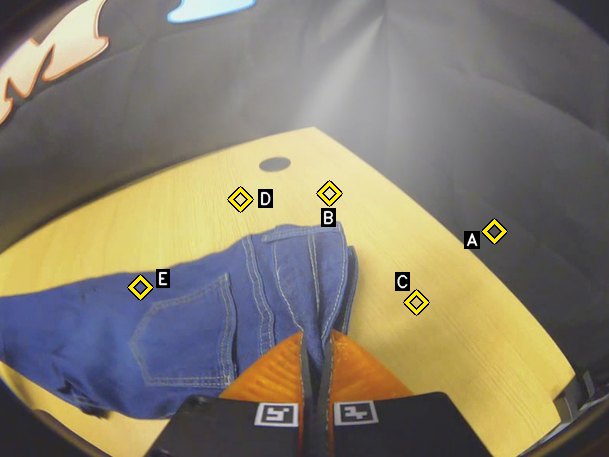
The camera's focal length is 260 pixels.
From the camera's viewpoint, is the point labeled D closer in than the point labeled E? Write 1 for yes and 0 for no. 0
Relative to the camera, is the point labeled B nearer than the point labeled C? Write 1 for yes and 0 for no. 0
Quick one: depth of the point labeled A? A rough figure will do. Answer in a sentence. The camera is 47 cm from the point labeled A.
